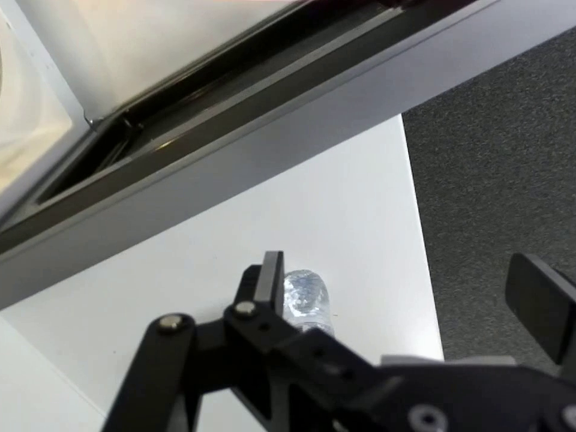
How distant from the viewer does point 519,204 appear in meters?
1.67

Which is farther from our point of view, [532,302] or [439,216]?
[439,216]

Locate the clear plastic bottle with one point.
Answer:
(308, 299)

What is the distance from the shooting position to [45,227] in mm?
189

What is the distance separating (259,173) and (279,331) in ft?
0.26

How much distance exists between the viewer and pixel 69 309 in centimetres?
57.5

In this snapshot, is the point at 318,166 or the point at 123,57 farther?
the point at 318,166

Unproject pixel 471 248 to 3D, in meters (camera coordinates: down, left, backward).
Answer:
(0.148, -0.828, -1.806)

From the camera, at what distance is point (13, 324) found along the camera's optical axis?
23.19 inches

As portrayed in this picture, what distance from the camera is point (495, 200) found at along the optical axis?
1.66 meters

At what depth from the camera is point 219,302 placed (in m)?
0.58

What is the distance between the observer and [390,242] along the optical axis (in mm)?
530

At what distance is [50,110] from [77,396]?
49.7 centimetres

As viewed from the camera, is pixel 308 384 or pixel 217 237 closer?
pixel 308 384

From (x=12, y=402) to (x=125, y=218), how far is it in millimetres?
571

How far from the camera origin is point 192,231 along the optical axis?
51.0 cm

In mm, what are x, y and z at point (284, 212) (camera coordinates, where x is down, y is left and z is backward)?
(-5, 4, -499)

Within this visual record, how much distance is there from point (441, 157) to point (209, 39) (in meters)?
1.32
